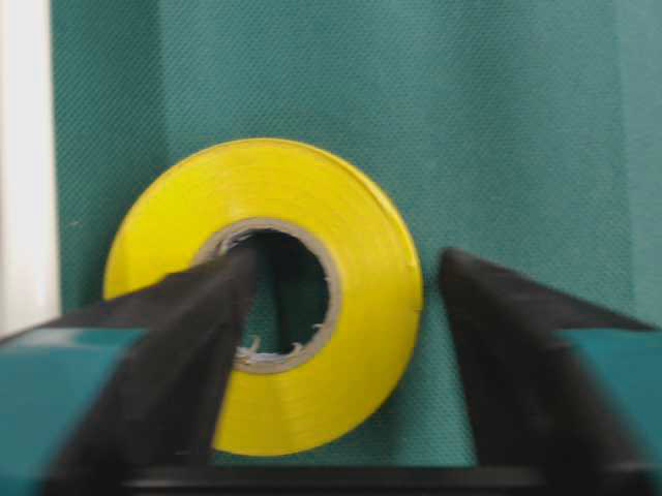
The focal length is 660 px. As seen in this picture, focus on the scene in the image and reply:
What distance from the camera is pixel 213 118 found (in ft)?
0.541

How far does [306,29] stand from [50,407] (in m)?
0.112

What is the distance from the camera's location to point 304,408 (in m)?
0.148

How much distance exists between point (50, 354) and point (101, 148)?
0.274 feet

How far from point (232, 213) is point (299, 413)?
48 millimetres

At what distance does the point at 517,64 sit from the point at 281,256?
0.250 feet

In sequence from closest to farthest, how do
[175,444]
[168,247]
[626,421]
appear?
[626,421] → [175,444] → [168,247]

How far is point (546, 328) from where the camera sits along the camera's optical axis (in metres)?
0.103

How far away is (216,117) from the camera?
6.50 inches

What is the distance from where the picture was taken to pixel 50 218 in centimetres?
13.5

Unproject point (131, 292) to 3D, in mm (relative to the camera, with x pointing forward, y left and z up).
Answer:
(127, 36, -10)

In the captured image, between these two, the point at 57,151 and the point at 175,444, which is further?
the point at 57,151

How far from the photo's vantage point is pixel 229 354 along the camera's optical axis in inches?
5.59

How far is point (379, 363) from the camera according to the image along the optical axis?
0.147 m

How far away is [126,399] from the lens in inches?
3.53

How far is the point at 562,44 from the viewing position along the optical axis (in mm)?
165

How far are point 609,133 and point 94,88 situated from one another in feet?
0.425

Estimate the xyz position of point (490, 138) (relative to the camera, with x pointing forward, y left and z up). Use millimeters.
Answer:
(165, -43, 26)

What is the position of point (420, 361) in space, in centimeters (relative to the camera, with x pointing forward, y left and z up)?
(16.5, -2.5, -2.9)

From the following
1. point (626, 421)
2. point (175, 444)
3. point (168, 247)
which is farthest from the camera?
point (168, 247)

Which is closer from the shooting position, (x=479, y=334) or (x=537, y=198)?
(x=479, y=334)

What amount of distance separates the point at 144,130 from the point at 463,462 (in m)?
0.115

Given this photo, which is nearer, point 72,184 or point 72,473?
point 72,473
